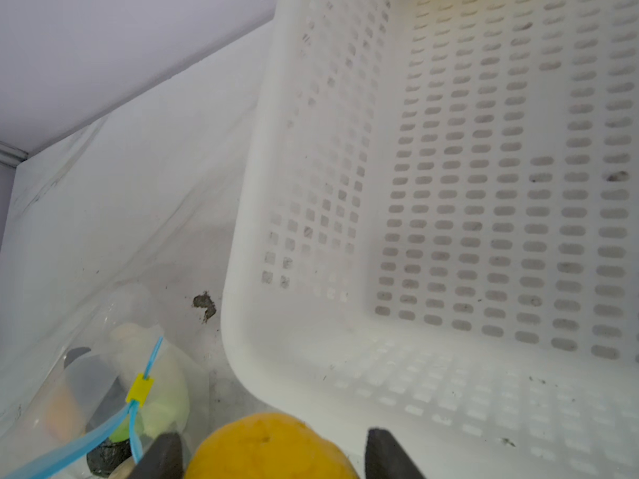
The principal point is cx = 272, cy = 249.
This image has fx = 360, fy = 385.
Input: Locate the dark stain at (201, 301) relative to the gripper fingertips. Express the answer as x, y, z in centimeters on the camera axes x right, y down, z forward.
Output: -6.6, 0.0, 24.7
